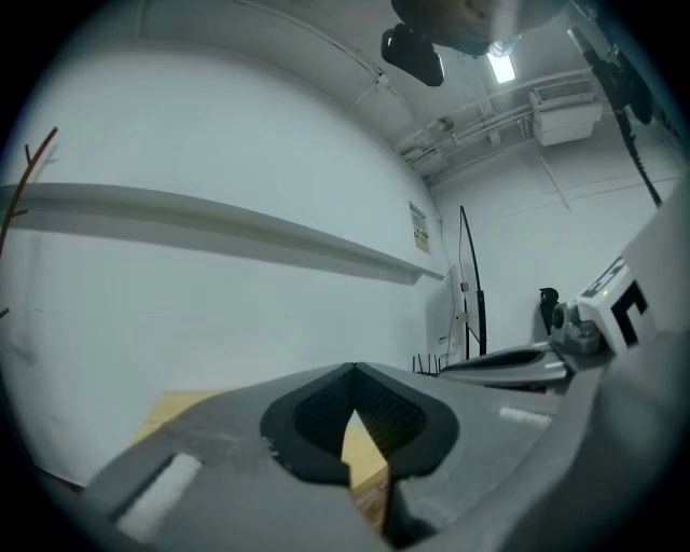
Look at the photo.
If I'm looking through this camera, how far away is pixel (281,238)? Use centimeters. 80.1 cm from the camera.
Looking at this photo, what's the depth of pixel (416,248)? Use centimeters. Its depth is about 147.8 cm.
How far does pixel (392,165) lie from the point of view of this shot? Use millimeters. It's roughly 1552 mm from the lens.
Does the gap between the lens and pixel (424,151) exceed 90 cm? yep
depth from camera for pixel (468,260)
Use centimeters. About 108.2 cm from the camera.
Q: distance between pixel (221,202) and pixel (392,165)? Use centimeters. Around 172.6 cm.
